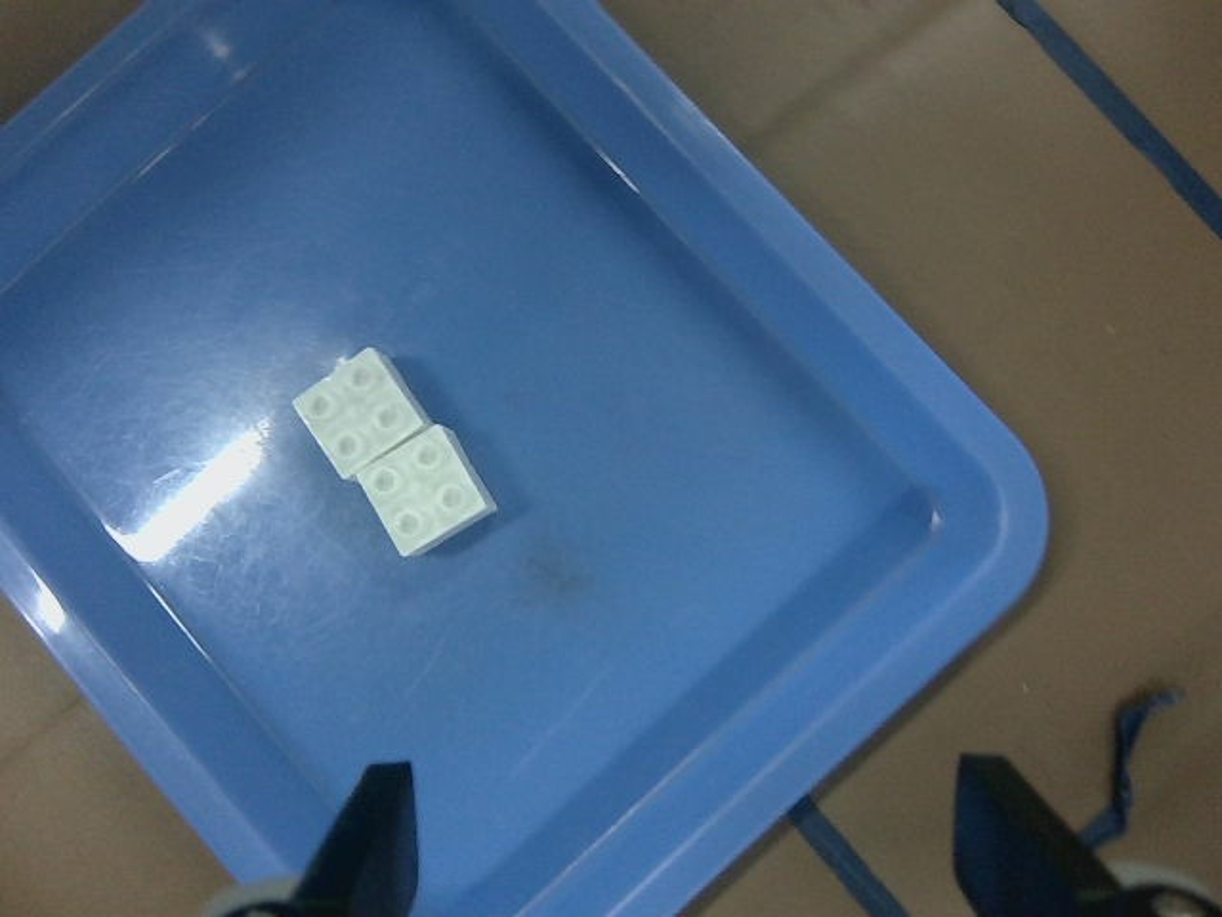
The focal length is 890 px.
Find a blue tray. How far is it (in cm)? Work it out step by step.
Location: (766, 516)
Edge pixels: (82, 64), (772, 818)
Span in pixels = sqrt((772 - 82)^2 + (818 - 64)^2) = 1022 px
Real span: about 33.1 cm
Distance = focal length * real span / span in pixels = 890 * 33.1 / 1022 = 28.8 cm
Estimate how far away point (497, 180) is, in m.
0.316
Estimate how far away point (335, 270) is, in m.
0.318
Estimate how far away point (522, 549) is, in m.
0.305
